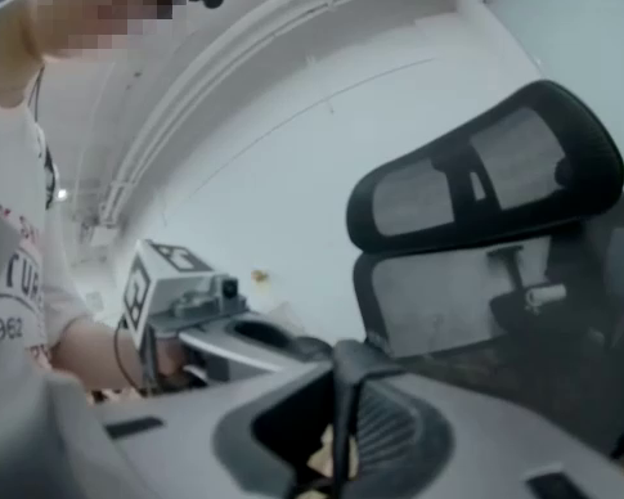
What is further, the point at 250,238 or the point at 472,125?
the point at 250,238

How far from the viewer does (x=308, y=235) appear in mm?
1466

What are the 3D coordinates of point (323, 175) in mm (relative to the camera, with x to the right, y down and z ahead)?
(76, -535, 1373)

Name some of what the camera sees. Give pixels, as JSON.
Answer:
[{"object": "thinner-looking strap", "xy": [340, 441]}]

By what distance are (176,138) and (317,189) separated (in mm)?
2233

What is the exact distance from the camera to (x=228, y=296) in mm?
188

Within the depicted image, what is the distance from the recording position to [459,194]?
210mm

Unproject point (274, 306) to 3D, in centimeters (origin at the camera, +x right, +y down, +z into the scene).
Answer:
(-30.7, 45.6, 151.9)

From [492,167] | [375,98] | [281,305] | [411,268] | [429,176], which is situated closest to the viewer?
[492,167]

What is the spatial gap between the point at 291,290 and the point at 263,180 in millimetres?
938

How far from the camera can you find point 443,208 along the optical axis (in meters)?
0.234

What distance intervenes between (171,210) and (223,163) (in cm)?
109.8

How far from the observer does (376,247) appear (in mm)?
317

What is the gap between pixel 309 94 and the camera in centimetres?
137.1

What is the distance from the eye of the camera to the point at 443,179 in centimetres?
23.2

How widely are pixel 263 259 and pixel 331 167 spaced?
920mm

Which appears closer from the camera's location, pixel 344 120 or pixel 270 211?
pixel 344 120

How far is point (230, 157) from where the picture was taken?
68.94 inches
